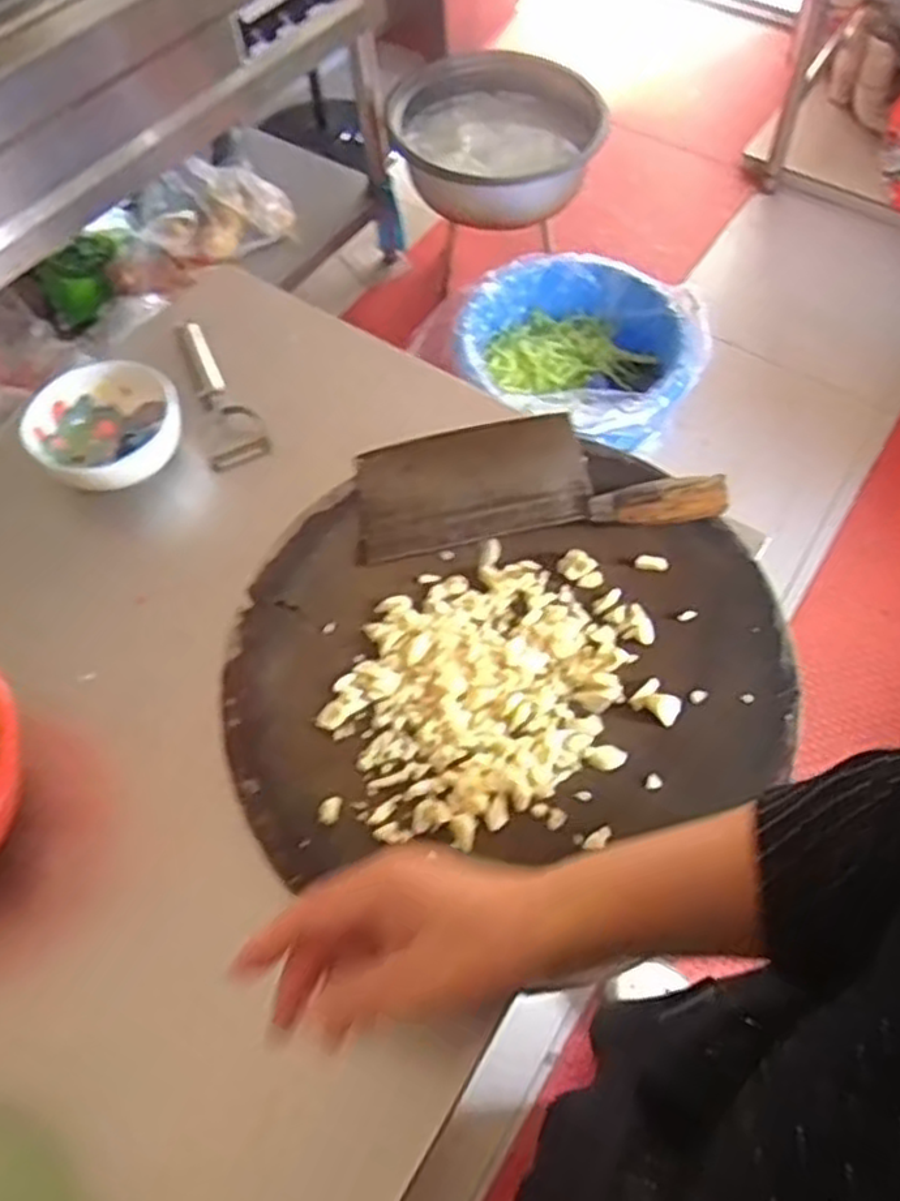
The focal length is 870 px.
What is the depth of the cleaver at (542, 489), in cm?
65.9
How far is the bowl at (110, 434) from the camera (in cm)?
71.0
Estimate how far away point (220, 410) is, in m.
0.76
